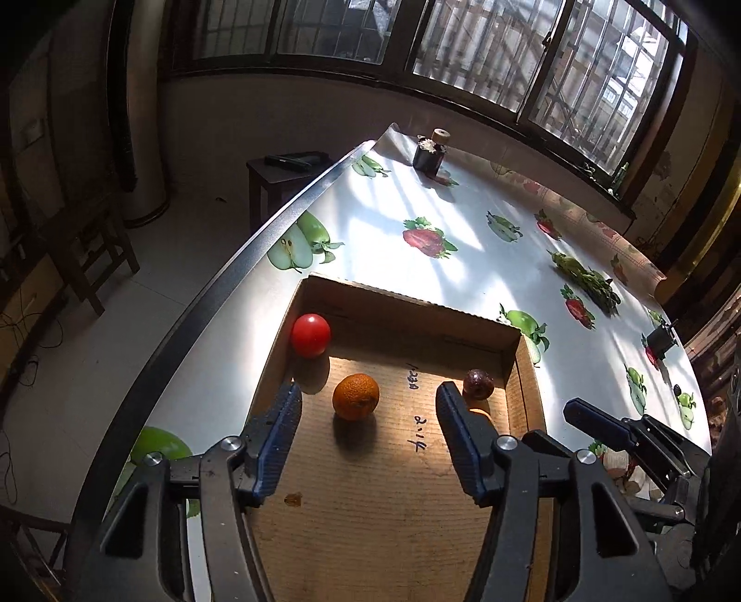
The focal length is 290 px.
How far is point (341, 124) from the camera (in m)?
1.070
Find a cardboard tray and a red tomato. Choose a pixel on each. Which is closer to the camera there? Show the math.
Cardboard tray: at (369, 515), depth ≈ 15.1 cm
Red tomato: at (310, 335), depth ≈ 20.0 cm
Compare the depths: 15.1 < 20.0
Closer to the camera: cardboard tray
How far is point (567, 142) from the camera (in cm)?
93.4
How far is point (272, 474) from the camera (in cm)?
7.3
